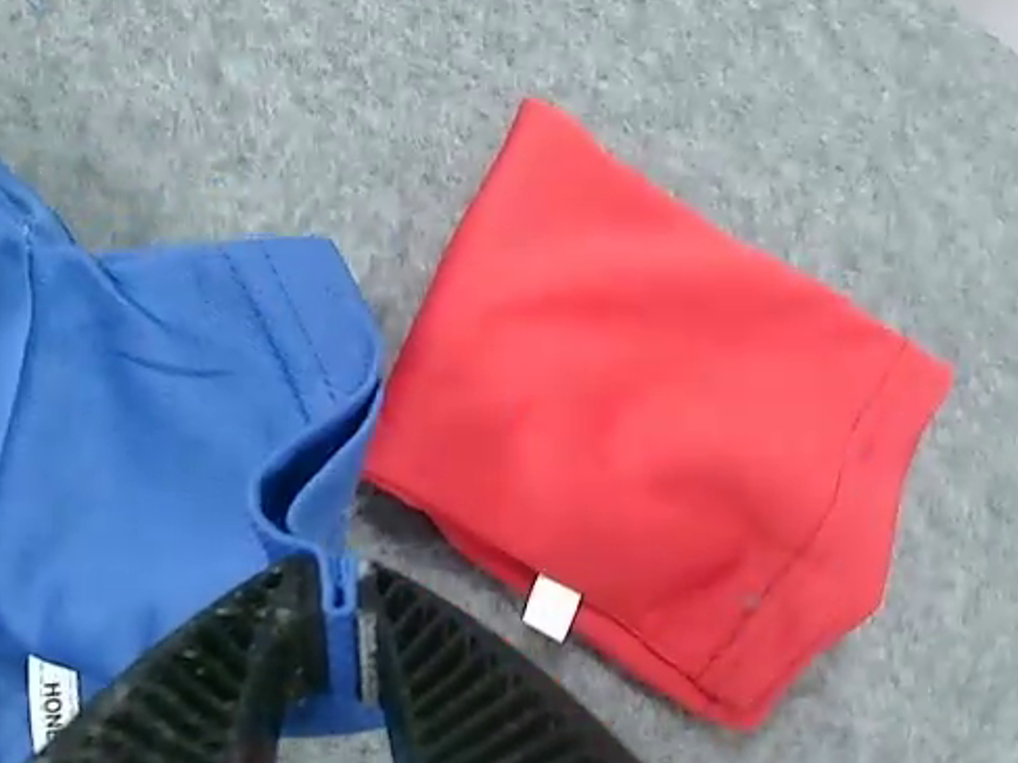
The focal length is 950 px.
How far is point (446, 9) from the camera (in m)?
0.307
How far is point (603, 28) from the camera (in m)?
0.325
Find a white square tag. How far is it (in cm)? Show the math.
Location: (550, 605)
Endpoints: (529, 598), (574, 620)
Size in the image = sqrt((574 - 529)^2 + (620 - 598)^2) = 50 px
Real size ≈ 1.5 cm
Depth = focal length * real size / size in the image = 950 * 1.5 / 50 = 28.5 cm
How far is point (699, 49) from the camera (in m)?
0.337
